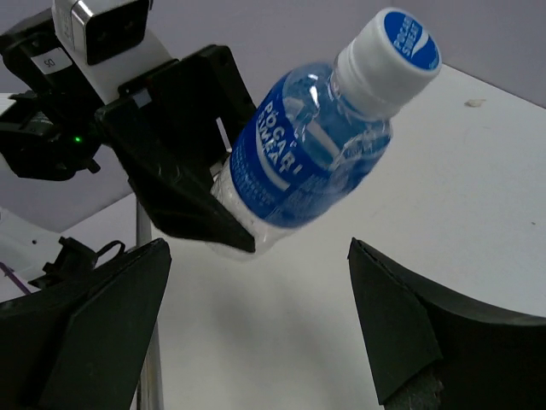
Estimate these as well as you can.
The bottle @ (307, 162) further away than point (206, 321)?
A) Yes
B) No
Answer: B
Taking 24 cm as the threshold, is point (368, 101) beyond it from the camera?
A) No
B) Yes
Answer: A
